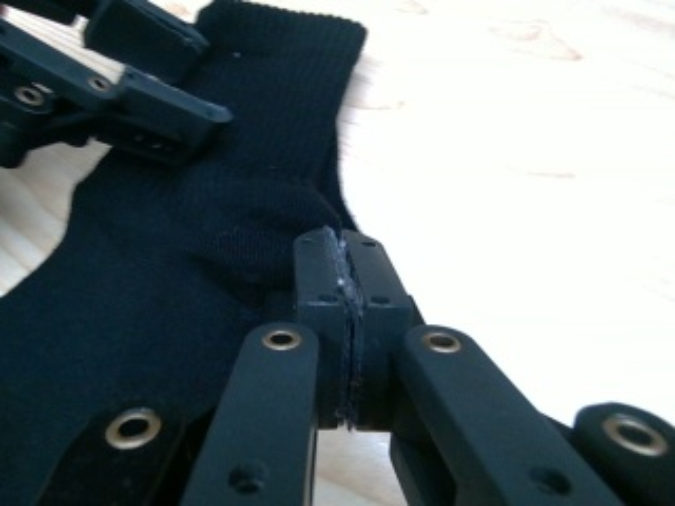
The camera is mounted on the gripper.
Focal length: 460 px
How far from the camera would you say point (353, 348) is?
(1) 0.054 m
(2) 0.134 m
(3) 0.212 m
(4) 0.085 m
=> 4
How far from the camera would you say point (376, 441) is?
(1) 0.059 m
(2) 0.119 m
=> 2
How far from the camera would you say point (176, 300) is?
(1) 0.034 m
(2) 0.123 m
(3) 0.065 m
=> 2
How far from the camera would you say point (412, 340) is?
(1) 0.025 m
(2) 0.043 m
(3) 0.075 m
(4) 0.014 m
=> 3
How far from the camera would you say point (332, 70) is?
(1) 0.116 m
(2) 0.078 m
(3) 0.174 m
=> 3
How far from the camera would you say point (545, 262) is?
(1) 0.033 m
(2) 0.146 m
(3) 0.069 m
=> 2
